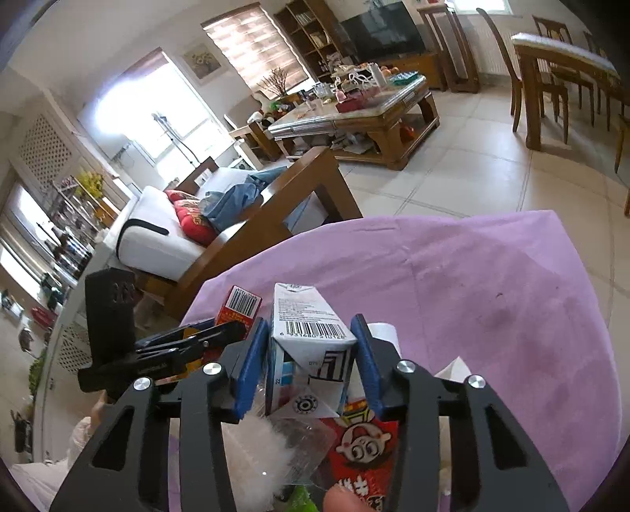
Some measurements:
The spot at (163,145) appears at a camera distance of 233 cm.
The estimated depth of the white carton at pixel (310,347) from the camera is 9 cm.
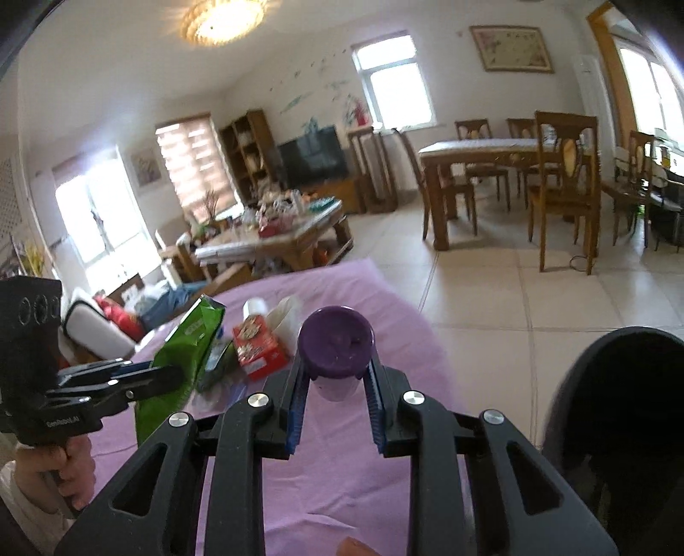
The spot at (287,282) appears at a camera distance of 48 cm.
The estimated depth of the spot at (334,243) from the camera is 236 cm.
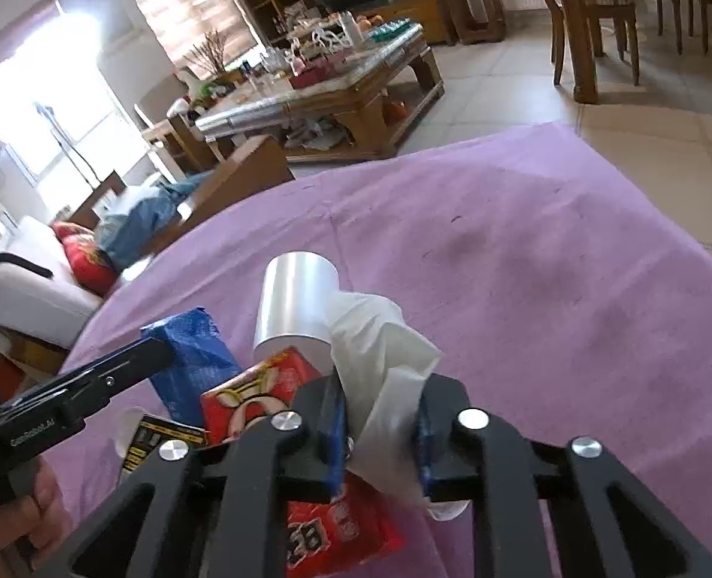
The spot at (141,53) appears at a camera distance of 242 cm.
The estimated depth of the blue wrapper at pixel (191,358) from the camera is 17 cm.
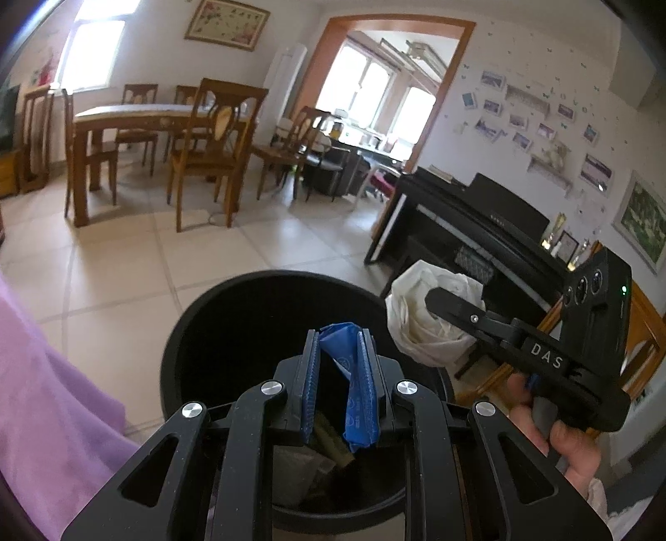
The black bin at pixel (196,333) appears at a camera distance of 19 cm.
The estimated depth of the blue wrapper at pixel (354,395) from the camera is 10 cm.
